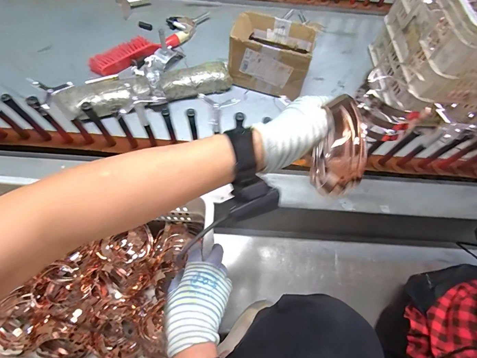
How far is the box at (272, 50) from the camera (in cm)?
72.0
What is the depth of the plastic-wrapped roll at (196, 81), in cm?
72.3
